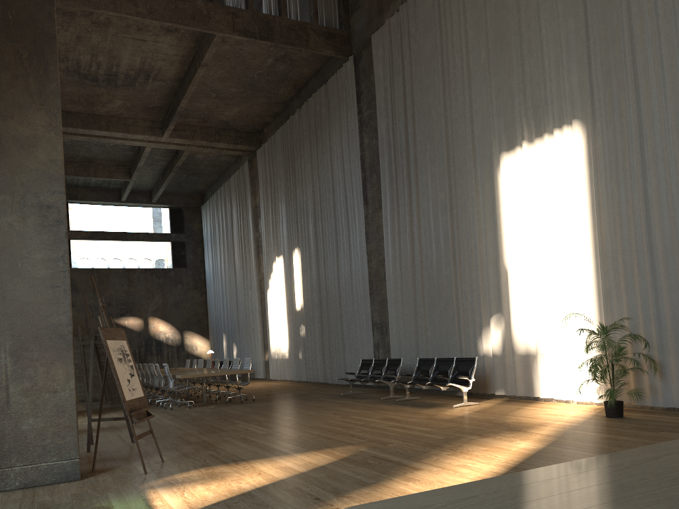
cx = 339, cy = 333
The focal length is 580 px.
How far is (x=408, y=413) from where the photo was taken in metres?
9.52

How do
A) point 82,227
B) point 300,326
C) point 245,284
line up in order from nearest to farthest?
point 300,326 → point 245,284 → point 82,227

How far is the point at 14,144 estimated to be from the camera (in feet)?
18.8

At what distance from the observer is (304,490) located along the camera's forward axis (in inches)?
191

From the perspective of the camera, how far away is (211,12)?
45.2ft

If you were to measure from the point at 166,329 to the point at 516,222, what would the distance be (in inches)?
888

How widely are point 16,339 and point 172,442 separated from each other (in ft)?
9.52

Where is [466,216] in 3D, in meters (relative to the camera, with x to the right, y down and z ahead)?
(2.49, -2.30, 11.45)

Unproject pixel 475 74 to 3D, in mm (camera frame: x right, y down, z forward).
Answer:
(2552, -4870, 10965)

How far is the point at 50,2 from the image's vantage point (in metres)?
5.93

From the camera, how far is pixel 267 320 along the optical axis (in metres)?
21.8

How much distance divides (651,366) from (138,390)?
22.1 ft

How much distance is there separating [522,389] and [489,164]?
418cm

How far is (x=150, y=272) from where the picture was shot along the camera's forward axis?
29.1 metres

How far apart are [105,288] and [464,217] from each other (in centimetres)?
2162

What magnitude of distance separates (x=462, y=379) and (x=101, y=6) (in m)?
11.1

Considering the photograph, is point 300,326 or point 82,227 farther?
point 82,227

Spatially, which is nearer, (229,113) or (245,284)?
(229,113)

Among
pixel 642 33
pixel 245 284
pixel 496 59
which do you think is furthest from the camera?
pixel 245 284

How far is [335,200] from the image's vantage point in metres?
16.4

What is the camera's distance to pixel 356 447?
22.2 feet

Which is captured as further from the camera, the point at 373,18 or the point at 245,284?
the point at 245,284

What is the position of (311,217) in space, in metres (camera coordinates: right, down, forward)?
(-0.84, -3.55, 17.80)
